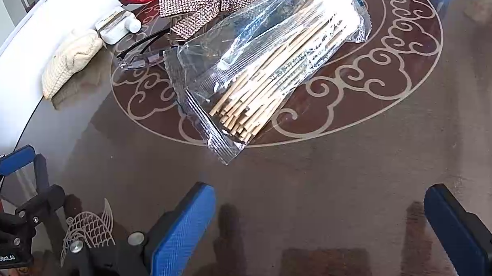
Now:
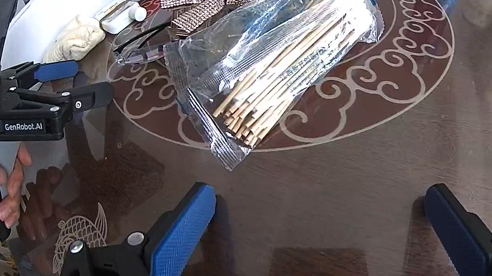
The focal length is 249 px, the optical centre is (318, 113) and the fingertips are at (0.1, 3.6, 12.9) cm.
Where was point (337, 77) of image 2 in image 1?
[326, 76]
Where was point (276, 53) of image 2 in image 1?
[266, 56]
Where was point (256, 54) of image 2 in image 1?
[248, 57]
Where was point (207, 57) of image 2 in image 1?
[203, 60]
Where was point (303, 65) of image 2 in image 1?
[291, 66]
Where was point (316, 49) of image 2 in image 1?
[304, 51]
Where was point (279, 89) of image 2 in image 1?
[269, 89]
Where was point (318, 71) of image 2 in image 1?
[307, 71]
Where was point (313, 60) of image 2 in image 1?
[301, 61]
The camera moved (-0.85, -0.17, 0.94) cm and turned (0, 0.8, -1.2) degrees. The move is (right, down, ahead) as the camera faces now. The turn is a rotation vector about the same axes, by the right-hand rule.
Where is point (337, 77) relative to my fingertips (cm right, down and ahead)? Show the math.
Match in image 1: (326, 76)
Lens distortion: small
Without the rotation = (326, 76) rotated by (0, -0.8, 1.2) degrees = (323, 76)
Disparity in x = 323 - 337 = -14 px
Pixels from centre = 323 - 318 = 5 px
Depth = (focal length * move right - pixels from centre * move ahead) / disparity = (249 * (-0.85) - 5 * 0.94) / (-14) = (-211.65 - 4.7) / (-14) = -216.35 / (-14) = 15.5 cm
Right of the camera = (x - centre x) * depth / focal length = (337 - 318) * 15.5 / 249 = 1.2 cm
Down from the camera = (y - centre y) * depth / focal length = (77 - 113) * 15.5 / 249 = -2.2 cm
From the fingertips = (right, down, depth) - fingertips = (1.2, -2.2, 15.5) - (0.1, 3.6, 12.9) = (1.1, -5.8, 2.6) cm
Between the fingers? no
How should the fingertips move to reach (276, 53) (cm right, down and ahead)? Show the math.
Match in image 1: (266, 56)
Lens distortion: small
Without the rotation = (266, 56) rotated by (0, -0.8, 1.2) degrees = (264, 55)
Disparity in x = 264 - 276 = -12 px
Pixels from centre = 264 - 318 = -54 px
Depth = (focal length * move right - pixels from centre * move ahead) / disparity = (249 * (-0.85) - (-54) * 0.94) / (-12) = (-211.65 - (-50.76)) / (-12) = -160.89 / (-12) = 13.4 cm
Right of the camera ~ -2.4 cm
Down from the camera ~ -3.3 cm
From the fingertips = (right, down, depth) - fingertips = (-2.4, -3.3, 13.4) - (0.1, 3.6, 12.9) = (-2.5, -6.9, 0.5) cm
Between the fingers? no
